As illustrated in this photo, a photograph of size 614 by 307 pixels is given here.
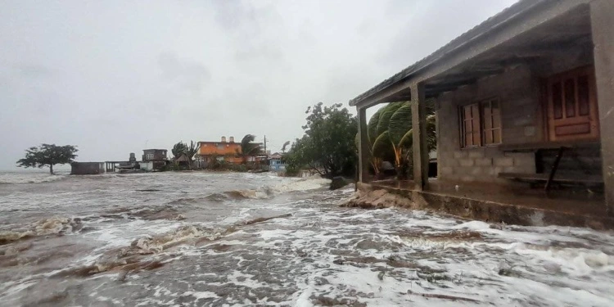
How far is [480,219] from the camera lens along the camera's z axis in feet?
15.4

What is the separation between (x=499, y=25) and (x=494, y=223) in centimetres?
265

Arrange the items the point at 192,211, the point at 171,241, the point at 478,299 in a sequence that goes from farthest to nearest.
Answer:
the point at 192,211 > the point at 171,241 > the point at 478,299

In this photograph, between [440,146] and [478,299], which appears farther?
[440,146]

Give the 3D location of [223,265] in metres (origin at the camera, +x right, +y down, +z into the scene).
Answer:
(-0.98, 1.32, 3.73)

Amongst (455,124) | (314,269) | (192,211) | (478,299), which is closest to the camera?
(478,299)

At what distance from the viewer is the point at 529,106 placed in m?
6.05

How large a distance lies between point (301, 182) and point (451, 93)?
13163mm

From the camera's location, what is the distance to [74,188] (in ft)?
61.6

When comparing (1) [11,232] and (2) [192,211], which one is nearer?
(1) [11,232]

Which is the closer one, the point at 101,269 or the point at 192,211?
the point at 101,269

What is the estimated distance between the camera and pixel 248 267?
358 centimetres

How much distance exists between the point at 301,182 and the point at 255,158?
3218 centimetres

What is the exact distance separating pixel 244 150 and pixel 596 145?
46315 millimetres

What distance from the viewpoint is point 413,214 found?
608cm

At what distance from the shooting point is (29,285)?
11.4ft

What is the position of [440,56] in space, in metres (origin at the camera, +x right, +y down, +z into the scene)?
(2.32, -1.69, 5.50)

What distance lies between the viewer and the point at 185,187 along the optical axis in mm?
19547

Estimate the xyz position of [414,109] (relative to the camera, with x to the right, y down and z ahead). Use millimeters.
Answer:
(2278, -935, 6703)

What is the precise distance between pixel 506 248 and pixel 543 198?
5.93ft

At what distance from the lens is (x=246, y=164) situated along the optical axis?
4797 cm

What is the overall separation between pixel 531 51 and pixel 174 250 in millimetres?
6417

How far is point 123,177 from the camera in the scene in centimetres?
3353
